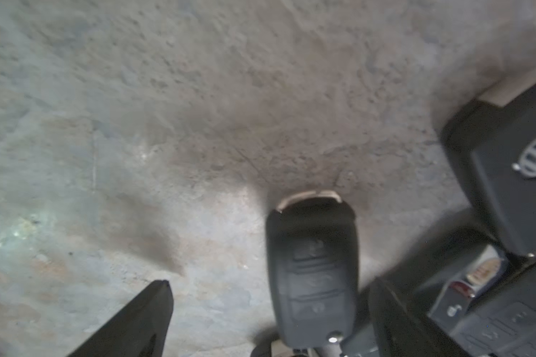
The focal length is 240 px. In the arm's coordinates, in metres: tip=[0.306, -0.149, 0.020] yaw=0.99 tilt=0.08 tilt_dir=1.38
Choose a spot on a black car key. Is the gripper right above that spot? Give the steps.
Black car key: at (311, 224)
Spot straight below the gripper: (272, 289)
Gap right in the picture ≈ 0.013 m
Gap up in the picture ≈ 0.033 m
Picture right, in the arm's axes = (cos(yaw), sin(yaw)) = (cos(0.99), sin(0.99)) = (0.549, 0.836)
Picture up, in the arm's axes = (-sin(yaw), cos(yaw)) = (-0.836, 0.549)
Move = gap right × picture right + gap up × picture up = 0.013 × (0.549, 0.836) + 0.033 × (-0.836, 0.549) = (-0.020, 0.029) m
Goal = tip + move = (0.306, -0.149) + (-0.020, 0.029) = (0.286, -0.120) m
Length of the move = √((-0.020)² + 0.029²) = 0.035 m
Lined up (within 0.02 m)? 0.035 ≥ 0.02, so no
